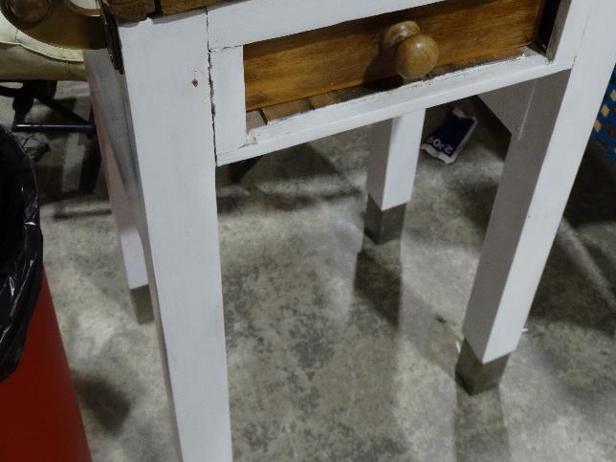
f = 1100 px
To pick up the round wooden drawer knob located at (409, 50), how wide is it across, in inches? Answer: around 1.9 inches
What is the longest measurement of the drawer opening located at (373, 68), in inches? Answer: around 13.8 inches
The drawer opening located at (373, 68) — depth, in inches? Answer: around 47.7 inches
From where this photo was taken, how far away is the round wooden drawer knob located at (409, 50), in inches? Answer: around 45.2 inches
